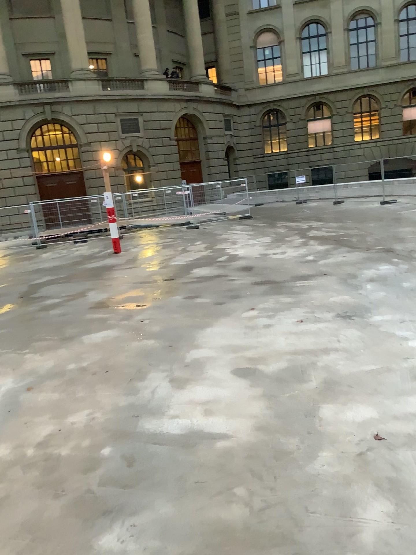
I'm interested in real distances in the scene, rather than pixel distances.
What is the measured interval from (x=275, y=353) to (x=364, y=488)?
79.3 inches

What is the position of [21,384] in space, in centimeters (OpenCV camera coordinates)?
(-187, 113, 464)

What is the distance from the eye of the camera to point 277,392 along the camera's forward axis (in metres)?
3.87

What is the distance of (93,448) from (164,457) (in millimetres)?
588

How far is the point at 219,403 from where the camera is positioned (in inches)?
151

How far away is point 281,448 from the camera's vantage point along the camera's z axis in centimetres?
313

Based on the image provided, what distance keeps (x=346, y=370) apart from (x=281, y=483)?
1.55 meters

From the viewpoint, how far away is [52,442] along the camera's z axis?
3.56 metres

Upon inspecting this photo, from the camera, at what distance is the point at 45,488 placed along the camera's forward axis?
9.98 feet

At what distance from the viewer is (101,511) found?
2762 millimetres

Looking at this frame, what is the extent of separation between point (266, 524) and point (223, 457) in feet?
2.19

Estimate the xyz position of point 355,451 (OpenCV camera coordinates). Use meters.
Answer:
(0.97, 1.17, 2.99)

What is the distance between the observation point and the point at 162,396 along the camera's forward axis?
13.3ft

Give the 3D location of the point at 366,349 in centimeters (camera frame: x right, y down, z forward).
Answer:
(154, 75, 444)

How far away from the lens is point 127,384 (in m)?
4.39

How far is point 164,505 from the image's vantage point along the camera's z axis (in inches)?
108
